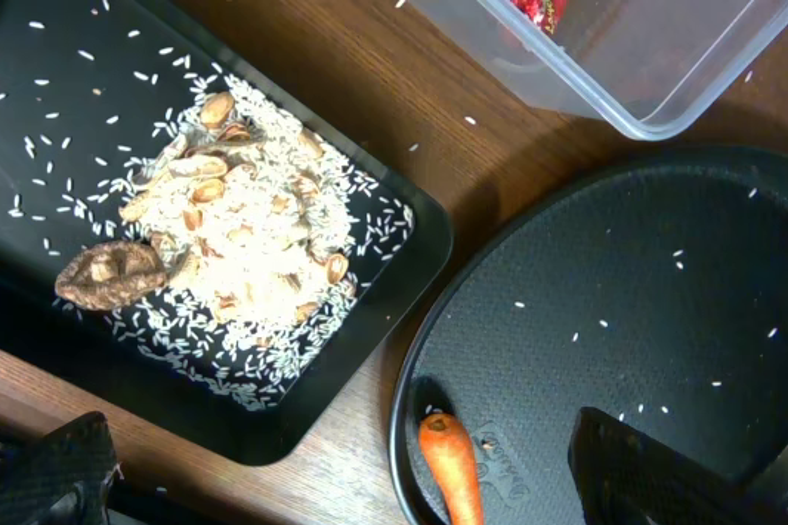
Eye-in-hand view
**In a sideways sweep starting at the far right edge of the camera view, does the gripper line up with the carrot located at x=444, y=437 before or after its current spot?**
before

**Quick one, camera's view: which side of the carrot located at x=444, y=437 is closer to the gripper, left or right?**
left

